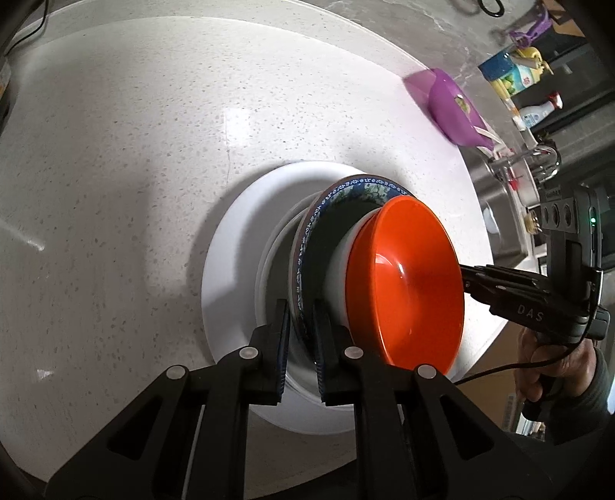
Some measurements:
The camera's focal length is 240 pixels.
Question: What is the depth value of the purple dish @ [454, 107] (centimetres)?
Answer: 37.4 centimetres.

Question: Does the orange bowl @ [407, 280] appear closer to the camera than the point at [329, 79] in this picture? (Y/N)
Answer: Y.

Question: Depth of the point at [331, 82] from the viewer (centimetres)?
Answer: 27.7 centimetres.

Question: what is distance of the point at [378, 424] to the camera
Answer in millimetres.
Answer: 47 millimetres.

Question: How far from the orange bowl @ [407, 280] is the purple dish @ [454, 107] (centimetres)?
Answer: 47.1 centimetres.

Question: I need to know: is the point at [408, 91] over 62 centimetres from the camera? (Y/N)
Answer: N.

